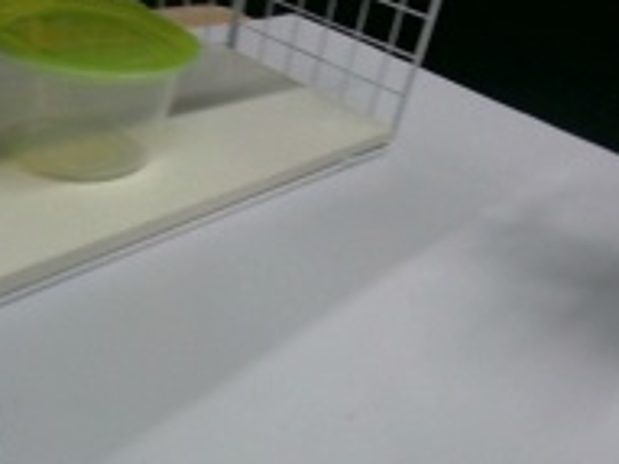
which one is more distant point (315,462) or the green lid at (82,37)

The green lid at (82,37).

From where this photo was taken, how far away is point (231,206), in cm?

Approx. 37.1 centimetres.

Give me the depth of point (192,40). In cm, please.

Approx. 34.9 centimetres.

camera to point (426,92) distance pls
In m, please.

Approx. 0.625 metres.

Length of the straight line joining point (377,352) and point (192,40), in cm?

Approx. 17.4 centimetres.

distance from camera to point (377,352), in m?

Approx. 0.303 metres.

